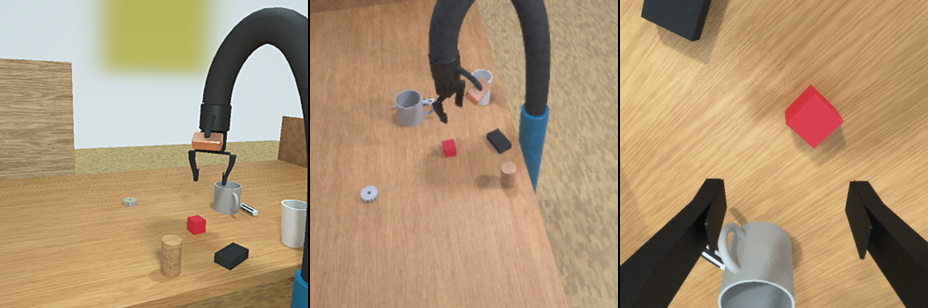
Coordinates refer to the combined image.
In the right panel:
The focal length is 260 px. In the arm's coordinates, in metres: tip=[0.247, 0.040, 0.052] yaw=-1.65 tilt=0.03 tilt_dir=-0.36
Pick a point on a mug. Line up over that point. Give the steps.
Mug: pixel (756, 263)
Going straight down, the gripper lands at: (782, 109)
Offset right in the picture ≈ -0.026 m
Offset up in the picture ≈ -0.148 m
Picture right, in the arm's axes = (cos(yaw), sin(yaw)) = (cos(-1.65), sin(-1.65)) = (-0.079, -0.997)
Picture up, in the arm's axes = (-sin(yaw), cos(yaw)) = (0.997, -0.079)
Move = offset right × picture right + offset up × picture up = -0.026 × (-0.079, -0.997) + (-0.148) × (0.997, -0.079) = (-0.146, 0.038) m
New position = tip + move = (0.247, 0.040) + (-0.146, 0.038) = (0.101, 0.078) m
Distance to move = √((-0.146)² + 0.038²) = 0.151 m
Lined up before the move (within 0.02 m)? 0.151 ≥ 0.02, so no
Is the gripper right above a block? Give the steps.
Block: pixel (812, 117)
Going straight down, the gripper lands at: (782, 109)
Offset right in the picture ≈ 0.026 m
Offset up in the picture ≈ 0.004 m
Picture right, in the arm's axes = (cos(yaw), sin(yaw)) = (cos(-1.65), sin(-1.65)) = (-0.079, -0.997)
Picture up, in the arm's axes = (-sin(yaw), cos(yaw)) = (0.997, -0.079)
Move = offset right × picture right + offset up × picture up = 0.026 × (-0.079, -0.997) + 0.004 × (0.997, -0.079) = (0.002, -0.026) m
New position = tip + move = (0.247, 0.040) + (0.002, -0.026) = (0.249, 0.014) m
Distance to move = √(0.002² + (-0.026)²) = 0.026 m
Lined up (within 0.02 m)? 0.026 ≥ 0.02, so no
